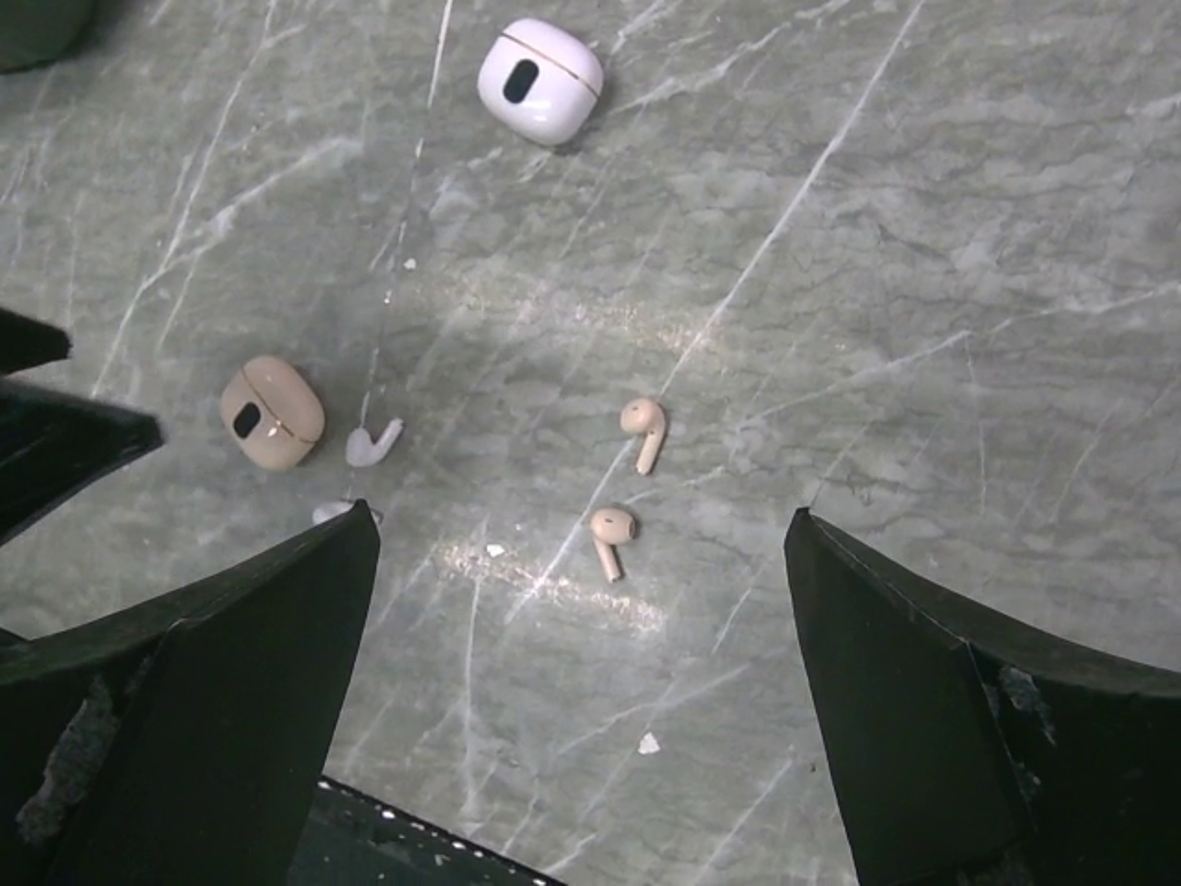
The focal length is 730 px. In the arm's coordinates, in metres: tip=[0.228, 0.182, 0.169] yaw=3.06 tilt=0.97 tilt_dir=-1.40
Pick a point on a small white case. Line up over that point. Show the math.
Small white case: at (539, 74)
Going straight down, the gripper lands at: (727, 501)
Error right in the picture ≈ -0.072 m
Error up in the picture ≈ 0.180 m
Picture right, in the arm's axes = (cos(yaw), sin(yaw)) = (cos(3.06), sin(3.06)) = (-0.997, 0.082)
Picture up, in the arm's axes = (-sin(yaw), cos(yaw)) = (-0.082, -0.997)
Move = error right × picture right + error up × picture up = -0.072 × (-0.997, 0.082) + 0.180 × (-0.082, -0.997) = (0.057, -0.185) m
Goal = tip + move = (0.228, 0.182) + (0.057, -0.185) = (0.285, -0.003) m
Distance to move = √(0.057² + (-0.185)²) = 0.194 m
Lined up already (within 0.02 m)? 0.194 ≥ 0.02, so no
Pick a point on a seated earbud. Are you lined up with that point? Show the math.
Seated earbud: at (362, 451)
Going straight down, the gripper lands at: (727, 501)
Error right in the picture ≈ -0.169 m
Error up in the picture ≈ 0.022 m
Picture right, in the arm's axes = (cos(yaw), sin(yaw)) = (cos(3.06), sin(3.06)) = (-0.997, 0.082)
Picture up, in the arm's axes = (-sin(yaw), cos(yaw)) = (-0.082, -0.997)
Move = error right × picture right + error up × picture up = -0.169 × (-0.997, 0.082) + 0.022 × (-0.082, -0.997) = (0.167, -0.036) m
Goal = tip + move = (0.228, 0.182) + (0.167, -0.036) = (0.395, 0.146) m
Distance to move = √(0.167² + (-0.036)²) = 0.171 m
Lined up (within 0.02 m)? 0.171 ≥ 0.02, so no
